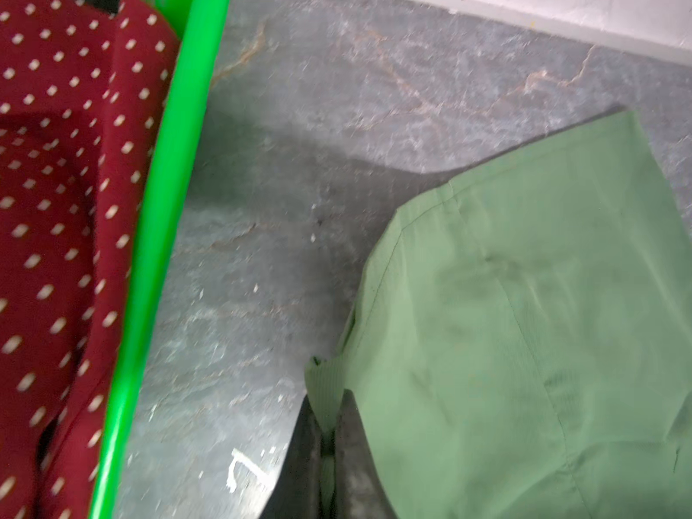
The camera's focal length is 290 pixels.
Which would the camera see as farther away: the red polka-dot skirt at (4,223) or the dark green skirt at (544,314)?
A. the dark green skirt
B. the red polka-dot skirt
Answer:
A
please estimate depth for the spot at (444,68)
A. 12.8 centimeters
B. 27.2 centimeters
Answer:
B
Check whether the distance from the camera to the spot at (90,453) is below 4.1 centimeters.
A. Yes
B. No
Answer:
B
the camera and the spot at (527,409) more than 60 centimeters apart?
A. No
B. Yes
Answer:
A
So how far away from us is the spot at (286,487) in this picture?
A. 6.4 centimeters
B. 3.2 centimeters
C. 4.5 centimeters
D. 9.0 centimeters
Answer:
A
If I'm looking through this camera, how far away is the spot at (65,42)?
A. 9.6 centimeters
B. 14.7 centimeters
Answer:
B
